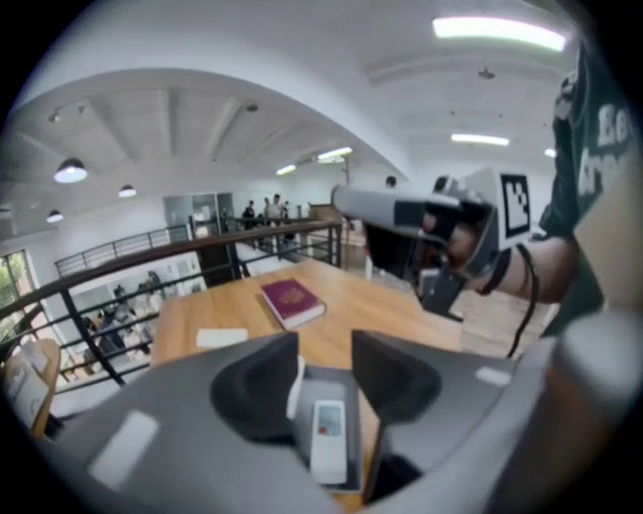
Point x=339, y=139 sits 3.43 m from the camera.
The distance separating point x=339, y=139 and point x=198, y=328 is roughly 4.65 m.
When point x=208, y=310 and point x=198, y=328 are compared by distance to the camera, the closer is point x=198, y=328.
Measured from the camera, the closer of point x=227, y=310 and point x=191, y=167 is point x=227, y=310.
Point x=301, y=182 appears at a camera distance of 5.68 m.
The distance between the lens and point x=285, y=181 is 6.64 m.
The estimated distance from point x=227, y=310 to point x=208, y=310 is 0.09 m.
